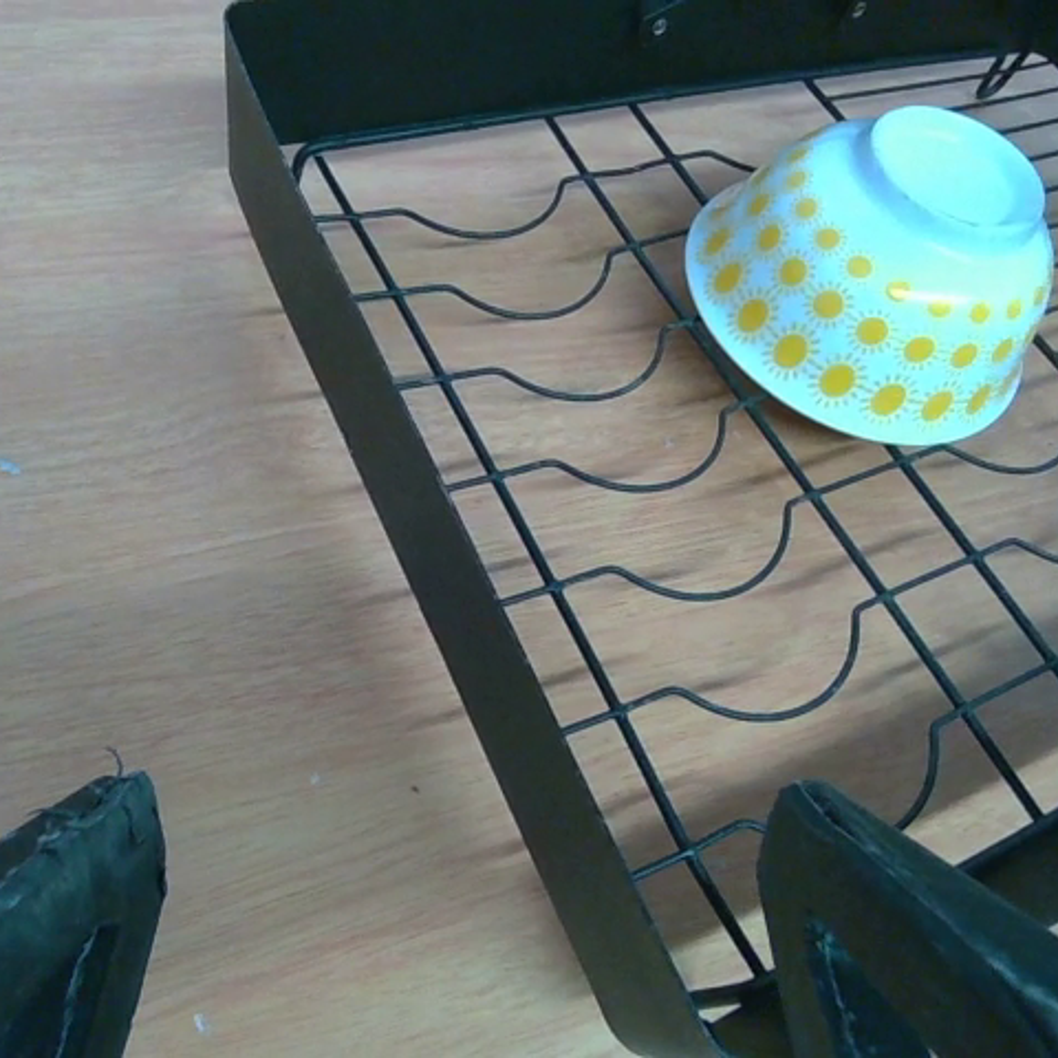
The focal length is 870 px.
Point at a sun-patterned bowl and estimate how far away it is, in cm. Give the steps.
Location: (869, 276)
Edge pixels: (708, 205), (1037, 321)
Apparent size = sqrt((1037 - 708)^2 + (321 - 205)^2) = 349 px
Real size ≈ 10.6 cm
Depth = focal length * real size / apparent size = 870 * 10.6 / 349 = 26.4 cm
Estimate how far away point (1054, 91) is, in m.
0.419
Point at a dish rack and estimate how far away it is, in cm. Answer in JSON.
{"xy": [713, 891], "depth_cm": 20.9}
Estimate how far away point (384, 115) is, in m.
0.300
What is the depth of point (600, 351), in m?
0.299
